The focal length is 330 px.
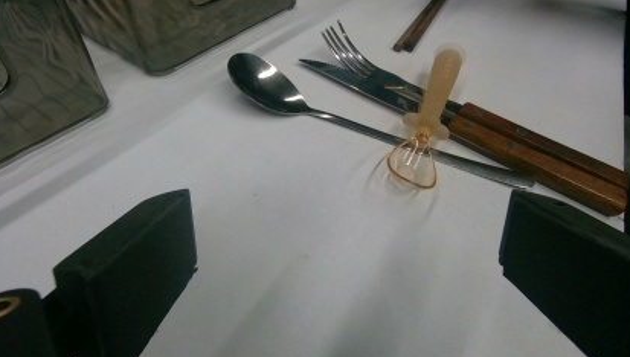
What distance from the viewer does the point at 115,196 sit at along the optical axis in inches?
5.94

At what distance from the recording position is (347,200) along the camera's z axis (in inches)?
6.46

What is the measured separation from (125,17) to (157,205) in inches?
6.21

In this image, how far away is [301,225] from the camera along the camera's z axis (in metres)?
0.153

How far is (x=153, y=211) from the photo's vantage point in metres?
0.073

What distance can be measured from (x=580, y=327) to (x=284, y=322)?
0.300ft

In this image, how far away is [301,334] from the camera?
0.404 feet

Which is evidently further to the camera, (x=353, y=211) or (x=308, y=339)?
(x=353, y=211)

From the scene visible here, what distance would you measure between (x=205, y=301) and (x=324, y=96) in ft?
0.458

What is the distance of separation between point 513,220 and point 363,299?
7.0cm

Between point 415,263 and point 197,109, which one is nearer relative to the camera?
point 415,263

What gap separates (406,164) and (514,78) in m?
0.144

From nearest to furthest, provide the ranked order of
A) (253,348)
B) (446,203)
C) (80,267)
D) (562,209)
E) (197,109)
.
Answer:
1. (80,267)
2. (562,209)
3. (253,348)
4. (446,203)
5. (197,109)

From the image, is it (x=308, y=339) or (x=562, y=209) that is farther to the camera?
(x=308, y=339)

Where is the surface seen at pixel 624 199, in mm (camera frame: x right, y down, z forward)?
(159, 11, 168)

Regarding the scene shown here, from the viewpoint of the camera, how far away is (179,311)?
123mm

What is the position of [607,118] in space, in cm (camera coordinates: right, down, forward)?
(20.9, -4.3, 23.3)

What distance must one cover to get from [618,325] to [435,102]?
0.155 m

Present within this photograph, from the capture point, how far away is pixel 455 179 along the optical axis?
0.181 meters

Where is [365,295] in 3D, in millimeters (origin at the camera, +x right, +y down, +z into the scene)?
(21, 48, 135)

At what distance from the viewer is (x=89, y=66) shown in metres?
0.164

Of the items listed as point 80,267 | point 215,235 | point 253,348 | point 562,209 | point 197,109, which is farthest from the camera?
point 197,109

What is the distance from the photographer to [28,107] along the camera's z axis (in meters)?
0.149
